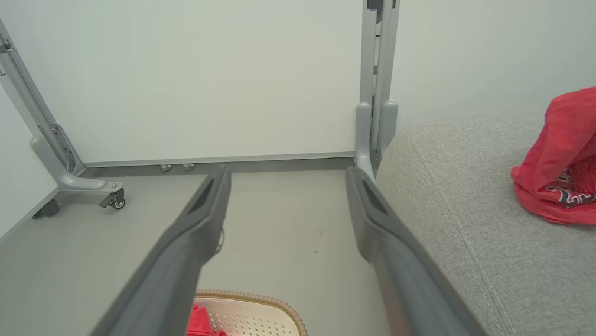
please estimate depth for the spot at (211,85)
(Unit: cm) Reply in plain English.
Seen from the camera, the spot at (211,85) lies at a depth of 80.9 centimetres.

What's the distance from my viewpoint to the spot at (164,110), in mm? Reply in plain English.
The spot at (164,110) has a depth from the camera of 860 millimetres.

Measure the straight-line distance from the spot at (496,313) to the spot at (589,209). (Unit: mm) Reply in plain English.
Measured in 3D, the distance from the spot at (496,313) to the spot at (589,209) is 126 millimetres.

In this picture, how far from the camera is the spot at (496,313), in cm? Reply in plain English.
The distance between the lens and the spot at (496,313) is 24.2 centimetres.

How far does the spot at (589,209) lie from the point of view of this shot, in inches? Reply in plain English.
The distance from the camera to the spot at (589,209) is 10.1 inches.

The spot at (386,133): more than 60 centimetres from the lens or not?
yep

